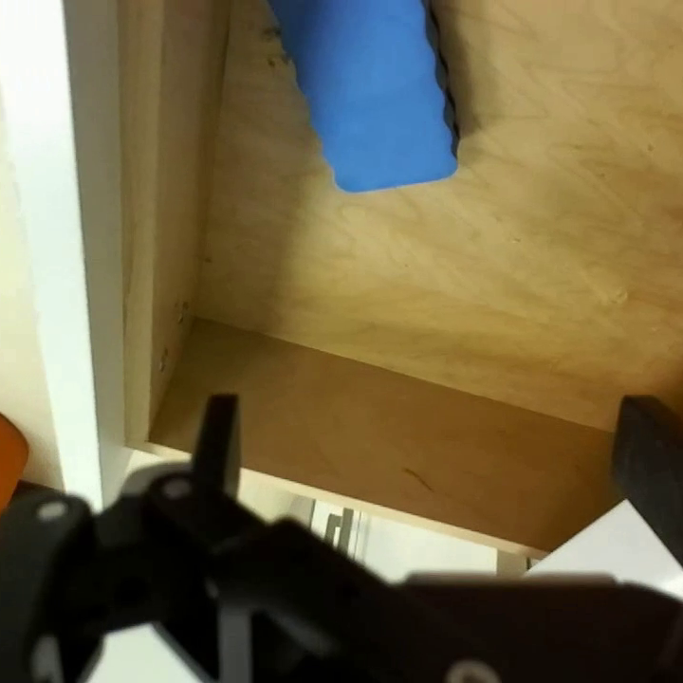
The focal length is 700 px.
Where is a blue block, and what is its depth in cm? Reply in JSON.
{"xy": [359, 44], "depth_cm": 25.0}
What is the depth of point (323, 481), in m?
0.36
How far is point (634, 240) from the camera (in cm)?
32.7
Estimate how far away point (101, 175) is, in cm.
18.9
